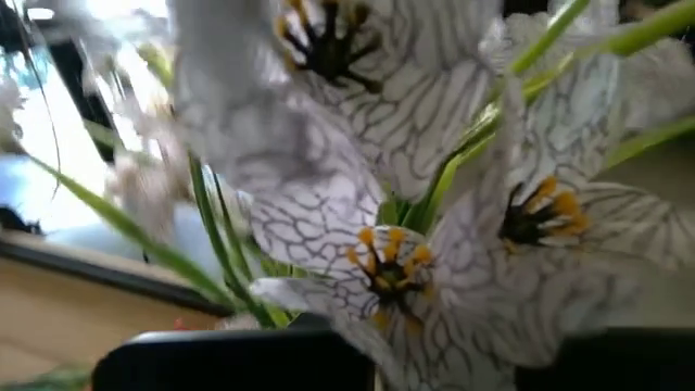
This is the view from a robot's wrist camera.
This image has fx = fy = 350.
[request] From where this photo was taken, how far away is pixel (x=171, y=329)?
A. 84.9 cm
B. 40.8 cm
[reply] B. 40.8 cm
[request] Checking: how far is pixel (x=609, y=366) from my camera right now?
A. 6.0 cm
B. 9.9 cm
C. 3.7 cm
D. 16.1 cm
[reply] C. 3.7 cm
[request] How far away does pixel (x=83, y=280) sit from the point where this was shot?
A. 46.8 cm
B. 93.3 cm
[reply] A. 46.8 cm
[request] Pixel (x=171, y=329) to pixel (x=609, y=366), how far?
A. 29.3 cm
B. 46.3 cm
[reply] B. 46.3 cm
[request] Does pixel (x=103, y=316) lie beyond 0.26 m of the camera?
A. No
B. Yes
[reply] B. Yes
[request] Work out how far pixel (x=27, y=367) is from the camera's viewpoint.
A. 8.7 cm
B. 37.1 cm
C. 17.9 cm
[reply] B. 37.1 cm
